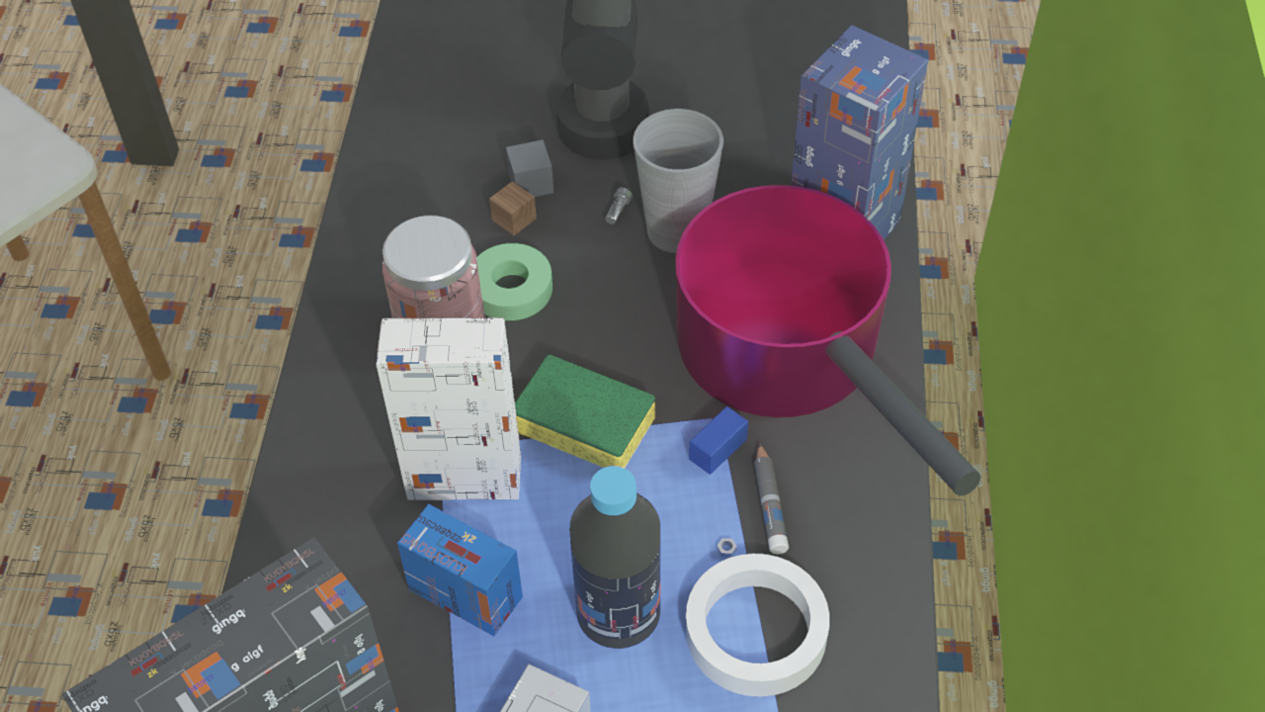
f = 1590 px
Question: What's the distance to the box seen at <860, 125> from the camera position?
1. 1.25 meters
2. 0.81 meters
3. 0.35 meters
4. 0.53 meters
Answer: 1. 1.25 meters

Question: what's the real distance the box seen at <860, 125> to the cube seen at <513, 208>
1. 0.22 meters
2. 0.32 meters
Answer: 2. 0.32 meters

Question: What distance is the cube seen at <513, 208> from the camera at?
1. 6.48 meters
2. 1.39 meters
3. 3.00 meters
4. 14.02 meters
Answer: 2. 1.39 meters

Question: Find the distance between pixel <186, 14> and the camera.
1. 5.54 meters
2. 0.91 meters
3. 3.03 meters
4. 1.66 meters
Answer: 3. 3.03 meters

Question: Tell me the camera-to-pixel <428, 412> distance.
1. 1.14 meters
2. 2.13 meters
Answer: 1. 1.14 meters

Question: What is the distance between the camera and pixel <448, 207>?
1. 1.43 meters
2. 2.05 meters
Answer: 1. 1.43 meters

